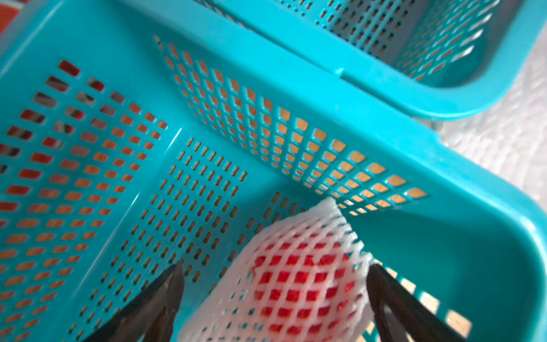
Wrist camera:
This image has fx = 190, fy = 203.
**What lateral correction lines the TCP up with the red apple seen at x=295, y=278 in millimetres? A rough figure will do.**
11 millimetres to the right

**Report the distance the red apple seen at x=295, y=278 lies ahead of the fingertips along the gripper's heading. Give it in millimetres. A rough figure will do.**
10 millimetres

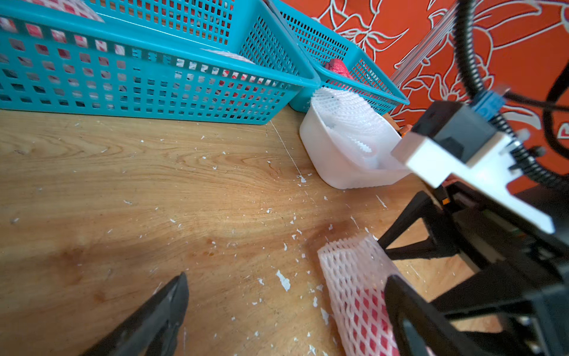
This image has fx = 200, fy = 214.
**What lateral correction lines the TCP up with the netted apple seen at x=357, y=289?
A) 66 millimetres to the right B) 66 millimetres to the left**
A) 66 millimetres to the right

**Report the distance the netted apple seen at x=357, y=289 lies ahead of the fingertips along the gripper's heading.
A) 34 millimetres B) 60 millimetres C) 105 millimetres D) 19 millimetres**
B) 60 millimetres

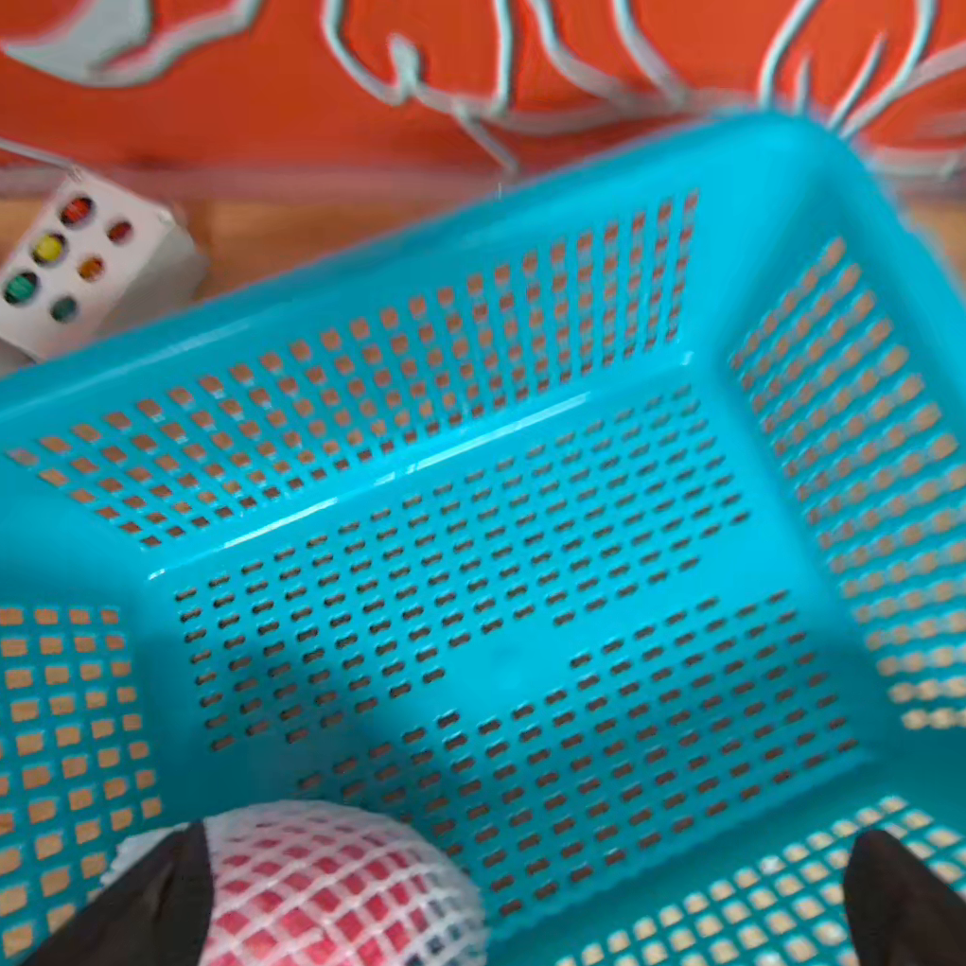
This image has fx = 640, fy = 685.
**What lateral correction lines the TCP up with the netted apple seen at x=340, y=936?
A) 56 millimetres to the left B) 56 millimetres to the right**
A) 56 millimetres to the left

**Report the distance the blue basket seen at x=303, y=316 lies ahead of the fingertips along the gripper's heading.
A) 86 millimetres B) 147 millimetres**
B) 147 millimetres

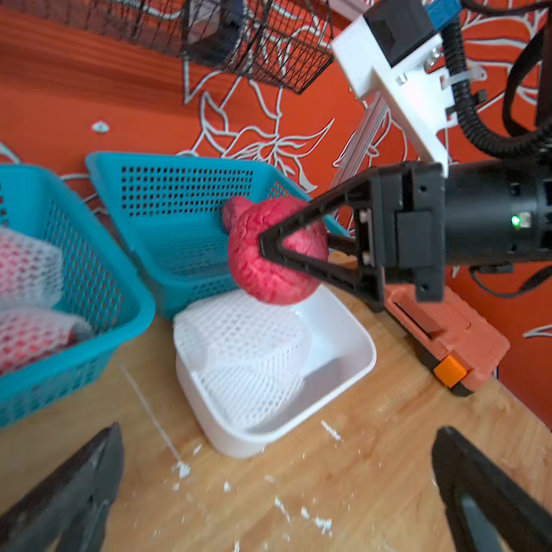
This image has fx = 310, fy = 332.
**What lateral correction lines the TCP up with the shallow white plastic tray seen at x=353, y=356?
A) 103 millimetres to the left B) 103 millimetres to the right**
B) 103 millimetres to the right

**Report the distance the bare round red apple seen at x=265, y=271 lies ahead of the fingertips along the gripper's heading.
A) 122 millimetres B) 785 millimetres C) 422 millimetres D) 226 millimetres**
A) 122 millimetres

